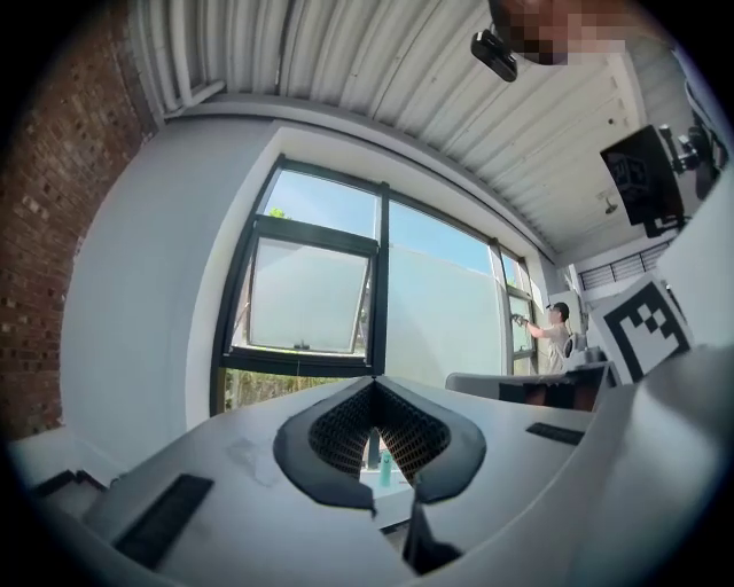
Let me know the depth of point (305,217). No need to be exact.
1.20 m

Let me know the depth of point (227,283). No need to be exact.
0.78 m

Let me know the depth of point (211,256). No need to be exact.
0.59 m

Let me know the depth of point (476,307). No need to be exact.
1.64 m

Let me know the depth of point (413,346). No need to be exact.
1.25 m

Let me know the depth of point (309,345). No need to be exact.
1.24 m

